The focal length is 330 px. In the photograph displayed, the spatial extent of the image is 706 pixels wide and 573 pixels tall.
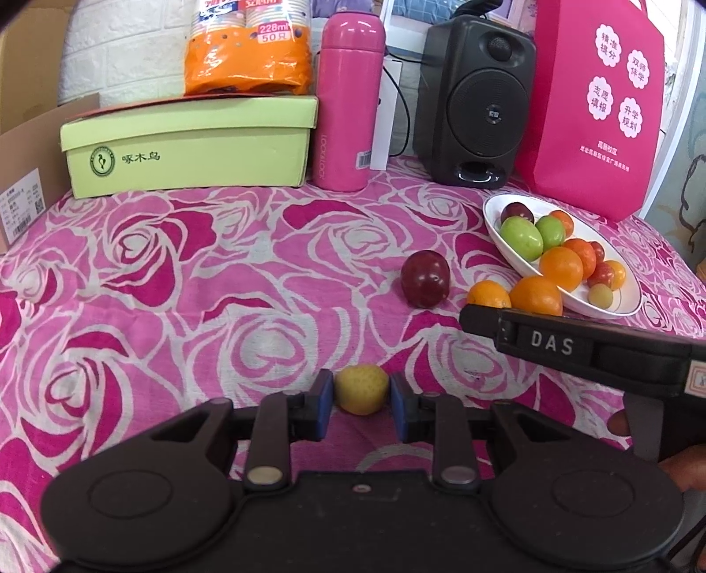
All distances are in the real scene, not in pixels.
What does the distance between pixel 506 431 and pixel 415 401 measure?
1.58 inches

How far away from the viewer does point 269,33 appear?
239 mm

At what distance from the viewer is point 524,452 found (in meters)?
0.064

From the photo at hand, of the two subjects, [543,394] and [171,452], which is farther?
[543,394]

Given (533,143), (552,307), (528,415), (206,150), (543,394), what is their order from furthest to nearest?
(533,143)
(206,150)
(552,307)
(543,394)
(528,415)

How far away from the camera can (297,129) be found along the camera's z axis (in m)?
0.272

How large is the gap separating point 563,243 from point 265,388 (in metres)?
0.291

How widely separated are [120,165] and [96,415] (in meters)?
0.262

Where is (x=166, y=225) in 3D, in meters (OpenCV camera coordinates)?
(-0.167, -0.066, 0.238)

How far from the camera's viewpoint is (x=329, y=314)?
0.641 feet

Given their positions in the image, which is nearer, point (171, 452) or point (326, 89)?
point (171, 452)

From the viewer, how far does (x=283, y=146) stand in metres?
0.280

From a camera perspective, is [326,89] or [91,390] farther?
[326,89]

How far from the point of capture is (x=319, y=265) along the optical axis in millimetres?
228

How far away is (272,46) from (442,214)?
0.254 m

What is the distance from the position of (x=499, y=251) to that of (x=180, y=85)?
0.451 meters

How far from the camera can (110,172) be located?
0.248m

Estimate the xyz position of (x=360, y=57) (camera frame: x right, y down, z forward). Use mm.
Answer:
(-2, -229, 244)

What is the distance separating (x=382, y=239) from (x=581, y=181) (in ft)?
1.239

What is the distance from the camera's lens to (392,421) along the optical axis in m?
0.150

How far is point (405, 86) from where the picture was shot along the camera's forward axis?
398 mm

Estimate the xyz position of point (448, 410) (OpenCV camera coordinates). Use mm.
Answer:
(26, 33, 93)

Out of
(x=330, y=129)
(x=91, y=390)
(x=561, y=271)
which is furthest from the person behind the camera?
(x=330, y=129)
